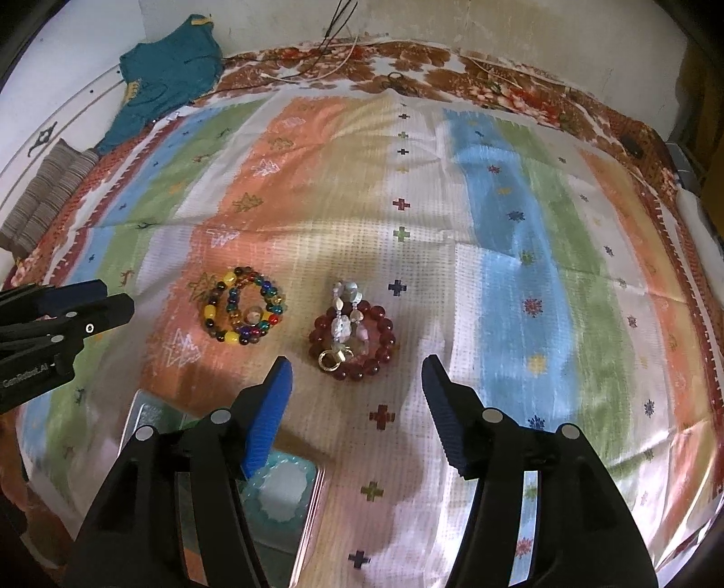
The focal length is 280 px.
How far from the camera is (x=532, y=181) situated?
34.5cm

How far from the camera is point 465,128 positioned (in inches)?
16.19

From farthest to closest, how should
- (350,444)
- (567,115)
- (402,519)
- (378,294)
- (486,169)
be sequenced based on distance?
(567,115), (486,169), (378,294), (350,444), (402,519)

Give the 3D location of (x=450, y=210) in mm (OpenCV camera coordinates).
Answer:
(104, -100, 302)

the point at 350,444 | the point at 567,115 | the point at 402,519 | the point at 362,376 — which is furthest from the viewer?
the point at 567,115

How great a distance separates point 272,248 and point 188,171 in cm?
26.0

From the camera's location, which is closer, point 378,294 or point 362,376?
point 362,376

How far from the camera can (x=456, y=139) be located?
389mm

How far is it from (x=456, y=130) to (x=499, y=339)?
0.379 meters

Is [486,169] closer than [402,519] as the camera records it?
No

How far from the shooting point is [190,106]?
0.512 meters

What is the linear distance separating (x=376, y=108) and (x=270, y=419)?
0.514 metres

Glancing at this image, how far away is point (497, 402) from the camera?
0.660 feet

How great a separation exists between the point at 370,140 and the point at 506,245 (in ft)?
0.830

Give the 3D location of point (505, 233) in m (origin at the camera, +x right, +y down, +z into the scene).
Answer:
(0.163, -0.071, 0.280)

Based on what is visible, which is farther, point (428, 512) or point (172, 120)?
point (172, 120)

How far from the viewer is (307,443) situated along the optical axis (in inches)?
7.51

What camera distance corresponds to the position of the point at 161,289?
247mm

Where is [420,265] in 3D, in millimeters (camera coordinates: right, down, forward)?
(56, -29, 258)

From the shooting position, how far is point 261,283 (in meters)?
0.251

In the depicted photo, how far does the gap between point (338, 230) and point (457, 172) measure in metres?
0.198

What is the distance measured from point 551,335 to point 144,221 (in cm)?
53.1

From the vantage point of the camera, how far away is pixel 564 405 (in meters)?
0.195
